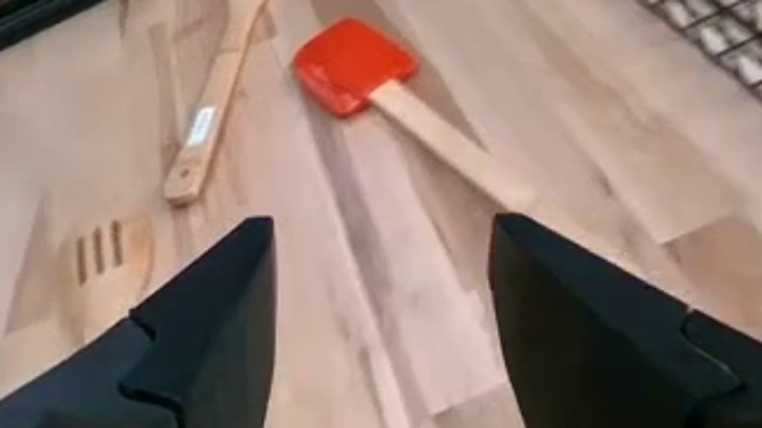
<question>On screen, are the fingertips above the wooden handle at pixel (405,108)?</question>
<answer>no</answer>
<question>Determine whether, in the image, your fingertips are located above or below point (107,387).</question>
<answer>above</answer>
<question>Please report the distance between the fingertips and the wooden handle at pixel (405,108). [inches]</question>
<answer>around 13.6 in</answer>
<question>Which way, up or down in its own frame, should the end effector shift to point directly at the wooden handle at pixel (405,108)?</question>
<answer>down</answer>
